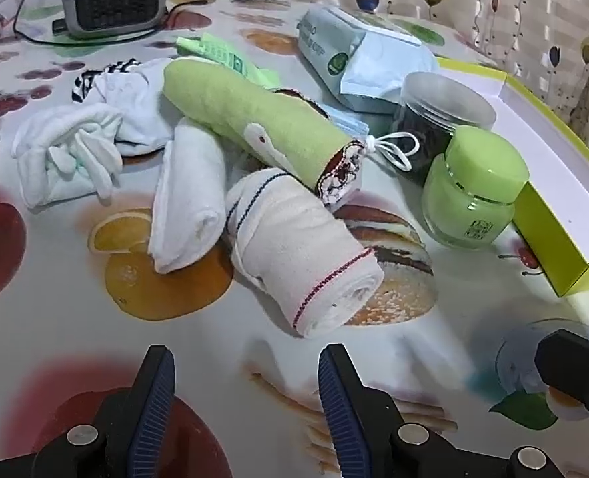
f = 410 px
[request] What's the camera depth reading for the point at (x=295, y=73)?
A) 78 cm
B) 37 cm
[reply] B)
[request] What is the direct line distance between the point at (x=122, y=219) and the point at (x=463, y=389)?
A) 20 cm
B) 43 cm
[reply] A)
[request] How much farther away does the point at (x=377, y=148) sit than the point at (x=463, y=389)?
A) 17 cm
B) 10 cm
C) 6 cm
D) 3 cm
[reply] B)
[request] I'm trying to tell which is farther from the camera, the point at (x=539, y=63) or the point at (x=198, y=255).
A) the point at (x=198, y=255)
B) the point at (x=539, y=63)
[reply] B)
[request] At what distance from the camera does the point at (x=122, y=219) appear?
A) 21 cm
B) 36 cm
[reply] A)
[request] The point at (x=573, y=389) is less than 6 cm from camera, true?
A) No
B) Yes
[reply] A)
